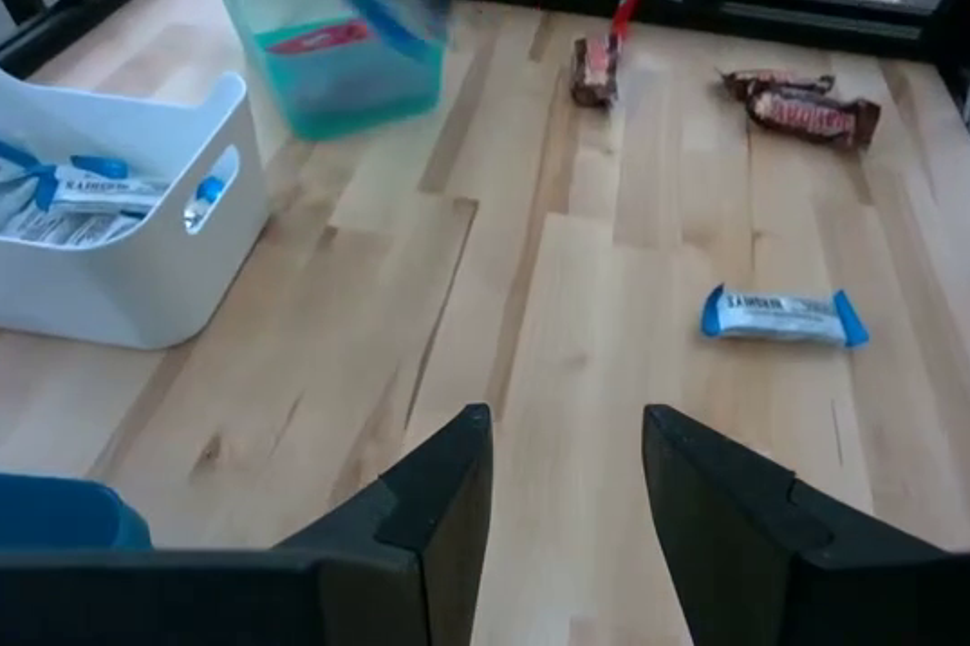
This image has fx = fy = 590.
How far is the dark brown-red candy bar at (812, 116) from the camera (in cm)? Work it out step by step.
Real span ~ 9.3 cm
Opposite edges: (746, 106), (874, 127)
Span in the image = sqrt((874 - 746)**2 + (127 - 106)**2) = 130 px
Depth = focal length * real span / span in the image = 590 * 9.3 / 130 = 42.2 cm
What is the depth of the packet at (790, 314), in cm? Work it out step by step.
Real span ~ 8.6 cm
Opposite edges: (706, 308), (861, 320)
Span in the image = sqrt((861 - 706)**2 + (320 - 308)**2) = 155 px
Depth = focal length * real span / span in the image = 590 * 8.6 / 155 = 32.7 cm
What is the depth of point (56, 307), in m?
0.268
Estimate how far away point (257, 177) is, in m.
0.333
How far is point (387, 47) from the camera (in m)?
0.385
